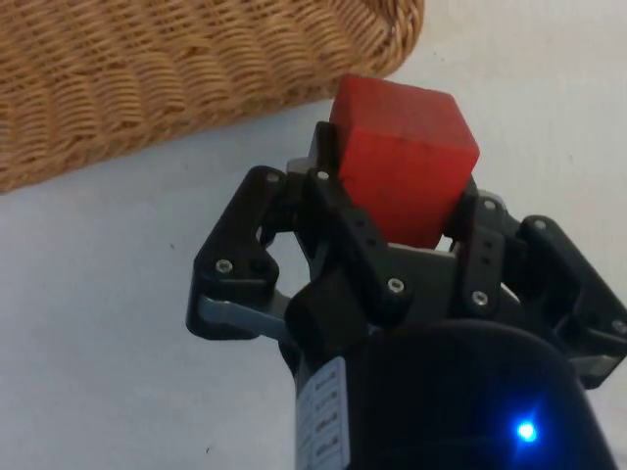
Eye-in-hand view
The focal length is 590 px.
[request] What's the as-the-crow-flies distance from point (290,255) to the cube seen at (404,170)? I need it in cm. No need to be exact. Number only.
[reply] 27
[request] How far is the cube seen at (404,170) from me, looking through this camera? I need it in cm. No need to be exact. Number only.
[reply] 20
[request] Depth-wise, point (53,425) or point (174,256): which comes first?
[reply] point (174,256)
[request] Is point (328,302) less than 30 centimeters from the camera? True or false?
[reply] True
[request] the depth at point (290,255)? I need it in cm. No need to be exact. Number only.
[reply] 46
